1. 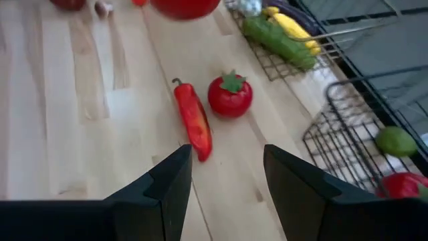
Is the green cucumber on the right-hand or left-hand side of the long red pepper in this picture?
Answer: right
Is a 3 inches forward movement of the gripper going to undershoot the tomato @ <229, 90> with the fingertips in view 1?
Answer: yes
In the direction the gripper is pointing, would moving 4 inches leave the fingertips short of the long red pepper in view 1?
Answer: yes
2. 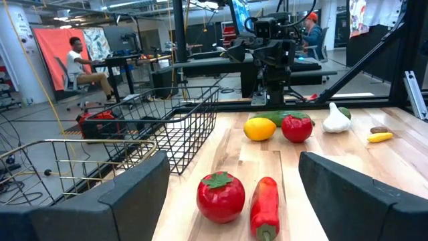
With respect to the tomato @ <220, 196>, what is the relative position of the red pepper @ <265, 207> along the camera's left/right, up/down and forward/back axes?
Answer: right: 2.3 inches, down: 0.6 inches, forward: 0.0 inches
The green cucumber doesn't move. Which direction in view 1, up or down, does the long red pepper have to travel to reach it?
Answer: up
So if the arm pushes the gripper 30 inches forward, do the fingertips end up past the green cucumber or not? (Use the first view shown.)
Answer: yes
